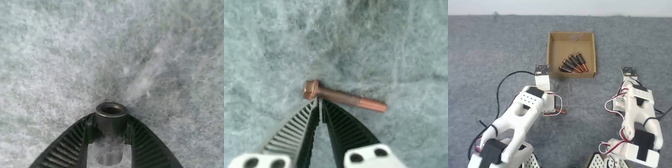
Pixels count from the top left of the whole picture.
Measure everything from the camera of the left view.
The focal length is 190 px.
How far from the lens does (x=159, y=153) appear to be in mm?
88

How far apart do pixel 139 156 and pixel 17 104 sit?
82mm

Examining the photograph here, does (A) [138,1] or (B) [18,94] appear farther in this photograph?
(B) [18,94]

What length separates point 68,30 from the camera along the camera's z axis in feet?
0.342

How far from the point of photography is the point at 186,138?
4.77 inches

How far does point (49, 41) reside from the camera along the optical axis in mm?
107

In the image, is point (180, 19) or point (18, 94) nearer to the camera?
point (180, 19)

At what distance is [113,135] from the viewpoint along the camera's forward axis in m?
0.107

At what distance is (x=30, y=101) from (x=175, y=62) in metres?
0.089

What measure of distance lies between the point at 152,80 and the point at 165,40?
23 mm

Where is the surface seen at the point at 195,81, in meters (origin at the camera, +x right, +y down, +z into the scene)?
(0.048, -0.002, 0.107)

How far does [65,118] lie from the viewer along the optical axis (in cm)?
12.3

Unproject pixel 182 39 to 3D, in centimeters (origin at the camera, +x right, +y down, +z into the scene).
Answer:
(3.7, -2.3, 10.0)

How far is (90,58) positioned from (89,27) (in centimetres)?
1.6

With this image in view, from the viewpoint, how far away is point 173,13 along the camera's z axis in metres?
0.096

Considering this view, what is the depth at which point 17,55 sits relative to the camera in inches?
4.39

